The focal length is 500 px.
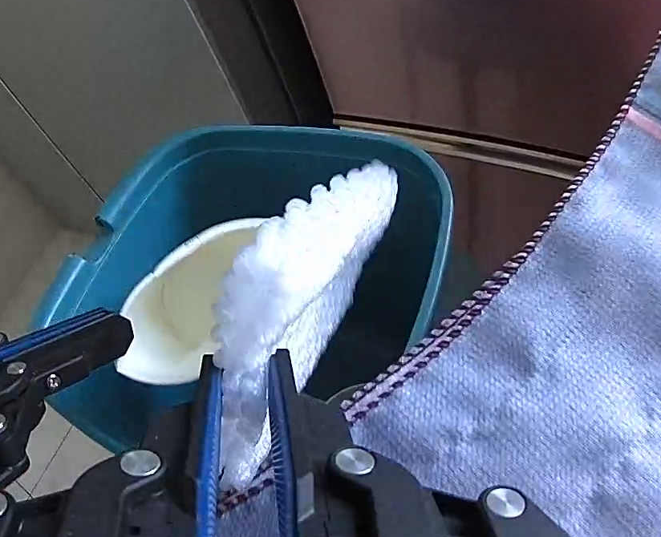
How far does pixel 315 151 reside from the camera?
0.866 ft

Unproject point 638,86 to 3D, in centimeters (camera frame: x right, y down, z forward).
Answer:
(11.6, -6.3, 14.6)

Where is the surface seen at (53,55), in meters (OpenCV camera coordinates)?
(-0.380, -0.303, 0.566)

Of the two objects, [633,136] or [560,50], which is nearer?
[633,136]

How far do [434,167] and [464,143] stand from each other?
0.357 m

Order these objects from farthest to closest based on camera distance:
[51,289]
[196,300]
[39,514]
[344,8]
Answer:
[344,8], [51,289], [196,300], [39,514]

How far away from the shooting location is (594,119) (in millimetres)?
427

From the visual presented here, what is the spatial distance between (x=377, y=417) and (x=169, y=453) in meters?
0.057

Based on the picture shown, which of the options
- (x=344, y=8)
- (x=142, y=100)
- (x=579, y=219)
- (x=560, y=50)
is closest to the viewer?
(x=579, y=219)

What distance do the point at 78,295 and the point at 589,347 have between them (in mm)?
243

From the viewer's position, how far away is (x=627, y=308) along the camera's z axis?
4.53 inches

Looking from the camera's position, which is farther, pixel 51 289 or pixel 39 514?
pixel 51 289

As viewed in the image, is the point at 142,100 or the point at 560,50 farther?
the point at 142,100

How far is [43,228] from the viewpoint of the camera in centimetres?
130.8

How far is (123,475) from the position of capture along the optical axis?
0.070 metres

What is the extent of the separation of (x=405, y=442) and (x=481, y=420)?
1.9 cm

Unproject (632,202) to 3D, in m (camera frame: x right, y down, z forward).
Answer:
(0.093, -0.018, 0.129)

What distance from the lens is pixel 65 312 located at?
0.238m

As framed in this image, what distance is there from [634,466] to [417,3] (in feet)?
1.418

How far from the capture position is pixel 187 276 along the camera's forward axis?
0.192 meters

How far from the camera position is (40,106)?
0.726 meters

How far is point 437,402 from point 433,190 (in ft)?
0.419

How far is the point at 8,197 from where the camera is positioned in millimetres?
1172
